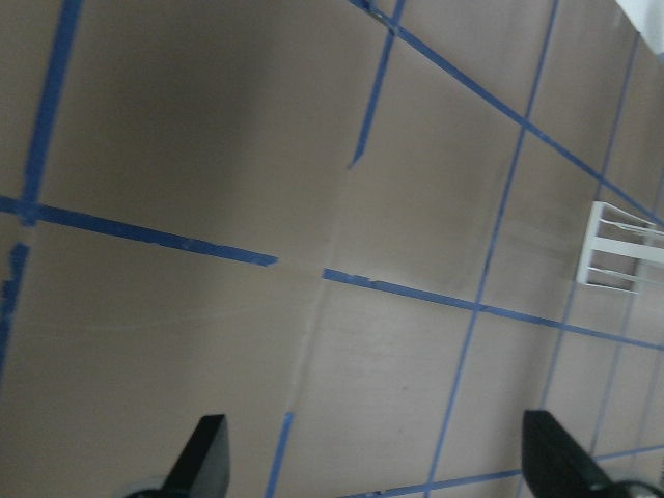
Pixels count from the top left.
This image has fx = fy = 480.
Query: Guess how far pixel 140,387 is from the lens.
Result: 367 millimetres
Query: Guess how far pixel 509,423 is from the lens.
Result: 722 millimetres
Query: Guess how far pixel 489,352 is from the lens.
Result: 651 millimetres
Query: Guess how far pixel 140,171 is from the lens.
Result: 336 millimetres
Query: Guess how far pixel 633,44 is from the lens.
Result: 728 millimetres
